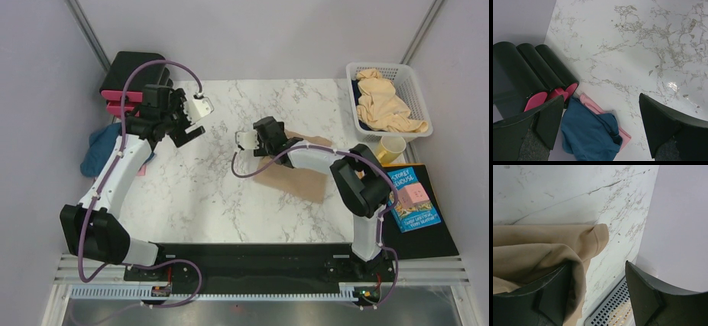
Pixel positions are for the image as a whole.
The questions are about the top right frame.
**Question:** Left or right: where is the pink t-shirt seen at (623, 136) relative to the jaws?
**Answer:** Right, as far as I can tell.

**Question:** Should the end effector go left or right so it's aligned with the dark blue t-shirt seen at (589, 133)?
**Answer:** The dark blue t-shirt seen at (589, 133)? left.

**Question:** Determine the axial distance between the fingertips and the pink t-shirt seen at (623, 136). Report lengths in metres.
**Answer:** About 0.038 metres along the axis.

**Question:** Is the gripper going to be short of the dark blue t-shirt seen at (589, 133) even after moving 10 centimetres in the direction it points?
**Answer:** No

